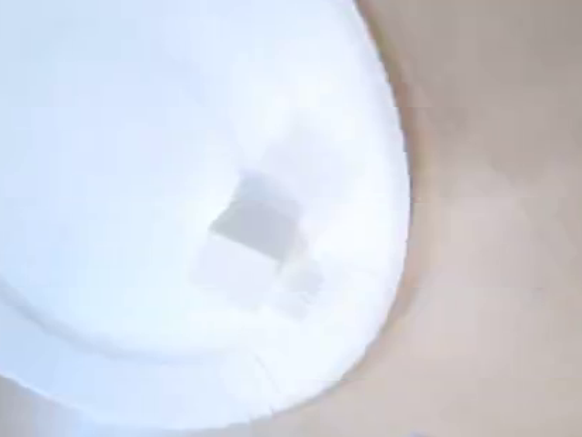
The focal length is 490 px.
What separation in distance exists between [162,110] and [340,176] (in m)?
0.052

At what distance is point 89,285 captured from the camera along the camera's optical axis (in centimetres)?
16.8

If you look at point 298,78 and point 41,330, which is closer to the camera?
point 298,78

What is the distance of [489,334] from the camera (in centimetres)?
14.9

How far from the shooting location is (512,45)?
0.118 meters

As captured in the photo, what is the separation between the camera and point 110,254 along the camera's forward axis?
6.33 inches

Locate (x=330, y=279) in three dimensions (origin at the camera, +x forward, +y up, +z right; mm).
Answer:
(146, -19, 12)

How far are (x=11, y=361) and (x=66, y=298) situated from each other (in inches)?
1.59

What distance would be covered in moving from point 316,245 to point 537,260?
0.201 ft

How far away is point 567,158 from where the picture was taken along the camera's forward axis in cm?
12.5

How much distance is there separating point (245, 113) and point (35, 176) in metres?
0.072

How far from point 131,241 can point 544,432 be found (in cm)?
15.1

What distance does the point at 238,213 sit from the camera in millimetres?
142

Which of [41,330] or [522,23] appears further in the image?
[41,330]

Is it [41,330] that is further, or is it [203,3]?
[41,330]

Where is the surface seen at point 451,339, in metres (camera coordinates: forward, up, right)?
(0.152, -0.038, 0.051)

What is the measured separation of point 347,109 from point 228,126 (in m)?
0.033

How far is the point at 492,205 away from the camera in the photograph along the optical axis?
13.3 cm

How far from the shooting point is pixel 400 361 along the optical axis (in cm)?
15.9

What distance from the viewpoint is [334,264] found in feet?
0.473

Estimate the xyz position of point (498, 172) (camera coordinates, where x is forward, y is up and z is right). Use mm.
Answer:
(130, 11, 53)
